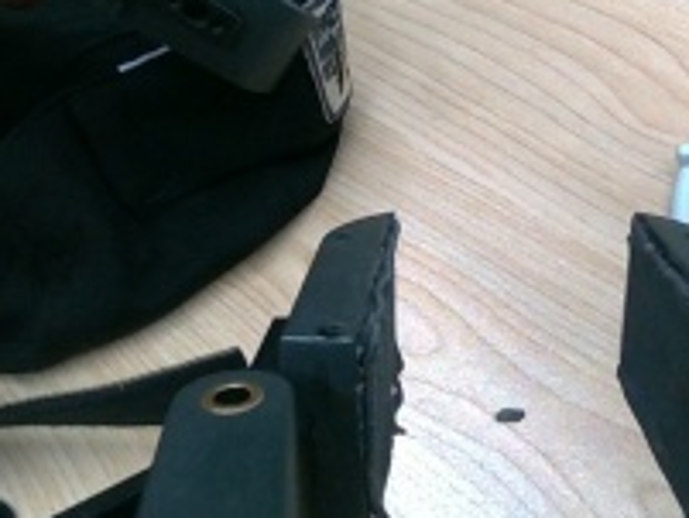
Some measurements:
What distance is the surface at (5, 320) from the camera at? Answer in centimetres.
It's about 19.0 cm away.
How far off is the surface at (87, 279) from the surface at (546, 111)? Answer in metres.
Best guess: 0.133 m.
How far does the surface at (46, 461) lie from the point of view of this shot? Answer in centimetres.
That's 17.7 cm.
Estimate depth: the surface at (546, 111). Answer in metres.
Approximately 0.213 m.
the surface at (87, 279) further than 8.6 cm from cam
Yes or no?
yes
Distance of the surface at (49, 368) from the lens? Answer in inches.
7.5 in from the camera.
